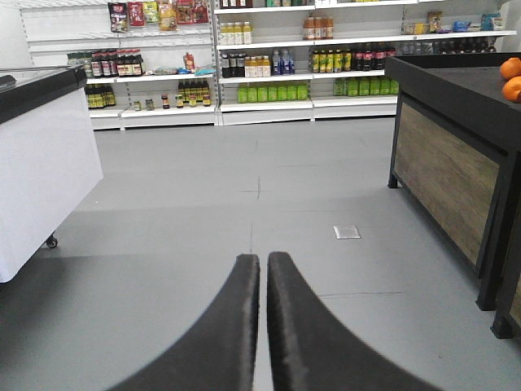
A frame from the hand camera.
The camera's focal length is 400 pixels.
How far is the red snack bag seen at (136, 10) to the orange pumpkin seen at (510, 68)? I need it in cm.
Between the red snack bag seen at (136, 10) and the orange pumpkin seen at (510, 68), the distance is 331.1 cm.
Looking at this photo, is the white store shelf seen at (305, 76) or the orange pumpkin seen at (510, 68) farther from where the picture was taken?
Depth comparison of the white store shelf seen at (305, 76) and the orange pumpkin seen at (510, 68): the farther is the white store shelf.
